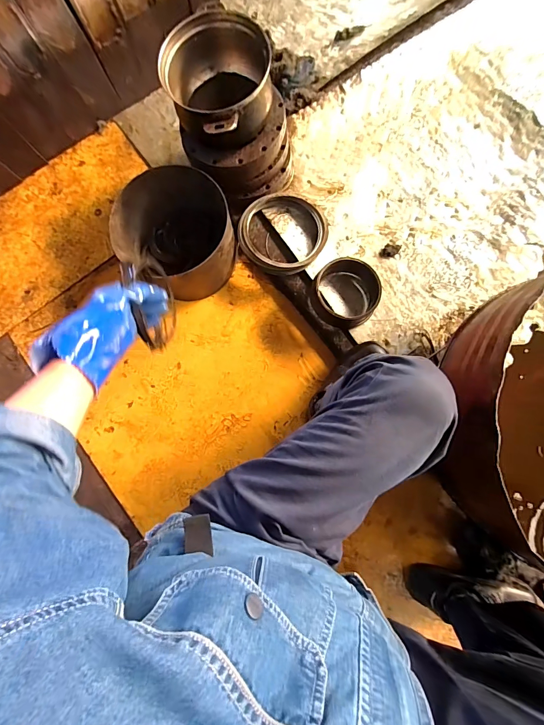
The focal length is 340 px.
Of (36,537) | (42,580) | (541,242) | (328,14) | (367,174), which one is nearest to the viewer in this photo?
(42,580)

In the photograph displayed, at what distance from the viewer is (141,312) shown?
0.539 metres

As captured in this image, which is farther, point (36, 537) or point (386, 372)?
point (386, 372)

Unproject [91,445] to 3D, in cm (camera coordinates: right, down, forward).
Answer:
(-46.1, 21.3, 85.8)

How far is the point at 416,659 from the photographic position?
1.475 ft

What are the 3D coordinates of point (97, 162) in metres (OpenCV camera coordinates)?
(-0.514, -0.588, 0.989)

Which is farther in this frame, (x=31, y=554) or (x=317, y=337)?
(x=317, y=337)

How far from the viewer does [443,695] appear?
410 mm

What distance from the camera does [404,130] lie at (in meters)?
0.952

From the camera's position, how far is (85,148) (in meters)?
1.001

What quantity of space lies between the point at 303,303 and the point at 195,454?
0.470 metres

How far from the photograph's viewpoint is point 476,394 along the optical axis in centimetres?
50.4

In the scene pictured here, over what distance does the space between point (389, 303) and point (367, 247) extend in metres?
0.164

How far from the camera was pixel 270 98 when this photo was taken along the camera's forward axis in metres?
0.741

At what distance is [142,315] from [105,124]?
83.8 cm

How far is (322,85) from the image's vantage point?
0.968 meters

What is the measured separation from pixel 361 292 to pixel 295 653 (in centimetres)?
74.6

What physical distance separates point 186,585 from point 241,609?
0.150 feet

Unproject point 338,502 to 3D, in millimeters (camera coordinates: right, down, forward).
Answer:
(77, 161, 386)

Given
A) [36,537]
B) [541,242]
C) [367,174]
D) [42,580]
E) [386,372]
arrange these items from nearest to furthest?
1. [42,580]
2. [36,537]
3. [386,372]
4. [541,242]
5. [367,174]

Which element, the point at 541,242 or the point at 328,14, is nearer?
the point at 541,242

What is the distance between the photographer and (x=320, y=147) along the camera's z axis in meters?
0.947

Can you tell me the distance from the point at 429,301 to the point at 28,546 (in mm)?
868
